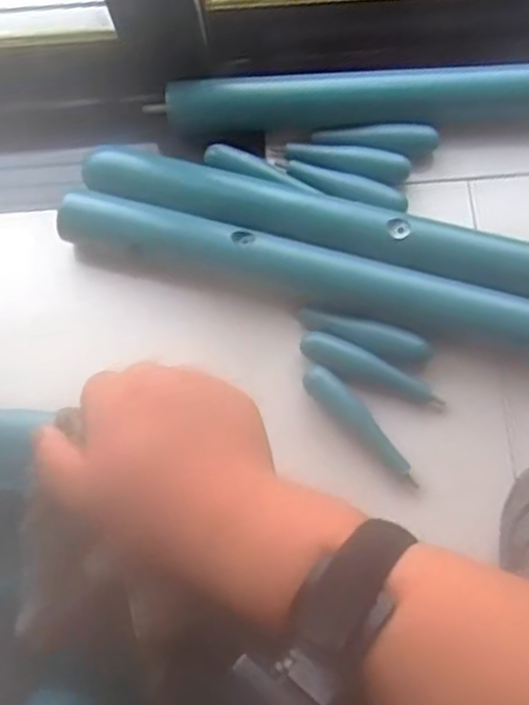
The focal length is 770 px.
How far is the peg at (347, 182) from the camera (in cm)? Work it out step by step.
Endpoints: (286, 171), (407, 201)
Real size ≈ 12.6 cm
Size in the image = sqrt((407 - 286)^2 + (201 - 171)^2) = 125 px
Depth = focal length * real size / size in the image = 770 * 12.6 / 125 = 77.6 cm
